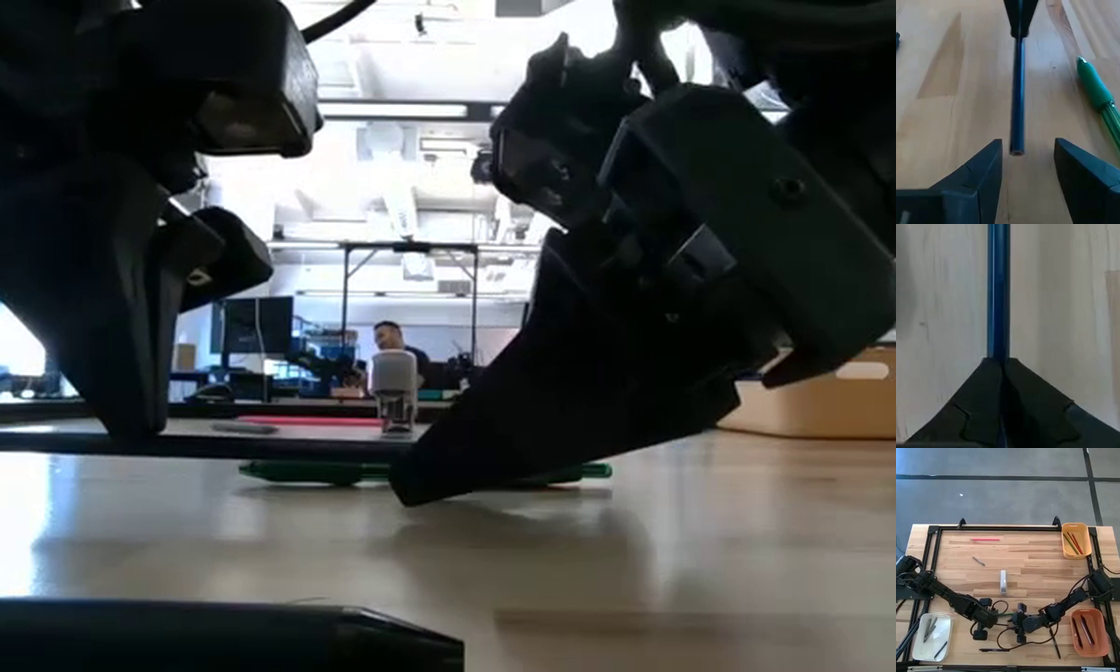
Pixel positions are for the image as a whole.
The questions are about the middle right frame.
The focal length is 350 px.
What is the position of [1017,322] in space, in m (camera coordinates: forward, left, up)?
(0.126, -0.003, 0.005)

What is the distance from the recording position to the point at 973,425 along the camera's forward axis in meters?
0.065

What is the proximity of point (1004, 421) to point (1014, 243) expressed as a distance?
6.5cm

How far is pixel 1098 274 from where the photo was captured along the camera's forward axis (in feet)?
0.434

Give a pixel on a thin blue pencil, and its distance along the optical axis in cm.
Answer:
(998, 238), 11.3 cm

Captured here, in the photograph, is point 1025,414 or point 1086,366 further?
point 1086,366

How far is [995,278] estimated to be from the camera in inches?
4.44

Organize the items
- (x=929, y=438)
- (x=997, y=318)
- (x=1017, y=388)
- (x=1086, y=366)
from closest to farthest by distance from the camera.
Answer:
(x=929, y=438)
(x=1017, y=388)
(x=997, y=318)
(x=1086, y=366)

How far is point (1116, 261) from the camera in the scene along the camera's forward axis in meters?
0.134

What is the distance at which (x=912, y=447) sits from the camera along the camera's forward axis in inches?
1.39

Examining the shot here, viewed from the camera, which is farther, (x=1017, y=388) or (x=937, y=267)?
(x=937, y=267)

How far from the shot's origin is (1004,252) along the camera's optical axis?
113 mm

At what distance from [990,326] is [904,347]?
32 mm

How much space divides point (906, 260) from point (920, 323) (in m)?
0.023

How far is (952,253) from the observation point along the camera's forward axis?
0.396 ft

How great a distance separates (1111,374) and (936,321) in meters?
0.068

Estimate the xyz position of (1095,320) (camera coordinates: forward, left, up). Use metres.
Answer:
(0.133, -0.032, 0.006)

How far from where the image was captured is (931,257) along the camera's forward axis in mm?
119
